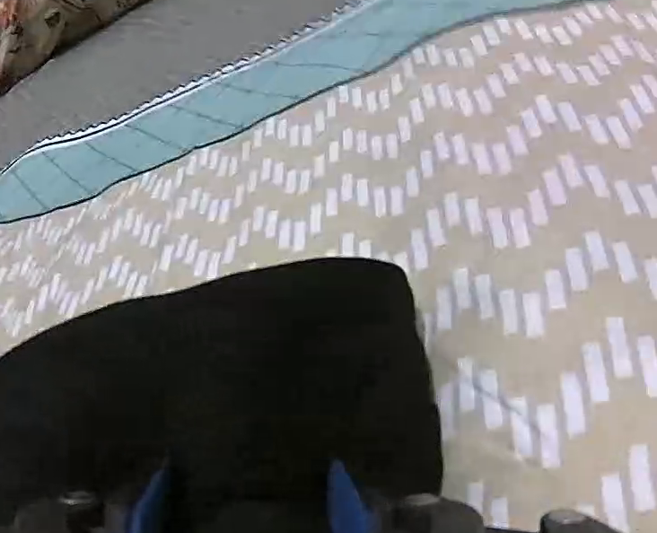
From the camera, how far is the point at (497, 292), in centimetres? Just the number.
17.6

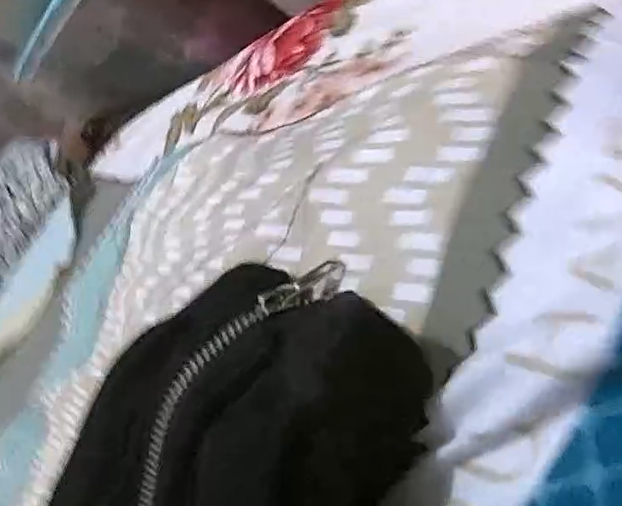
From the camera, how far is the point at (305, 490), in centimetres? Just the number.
11.2

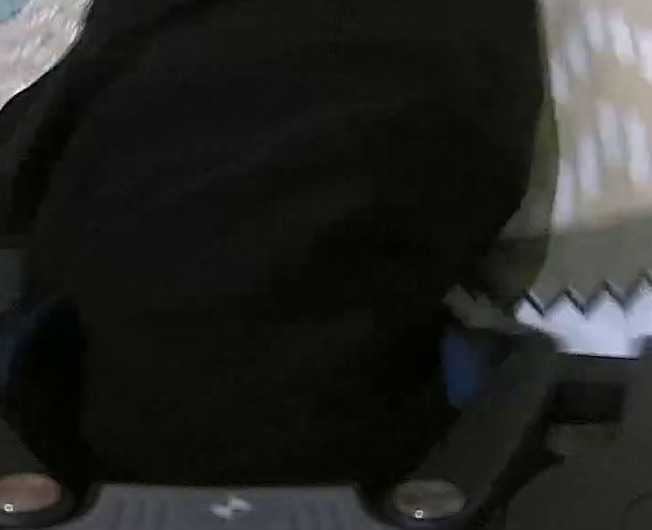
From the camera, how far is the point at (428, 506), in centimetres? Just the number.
6.2

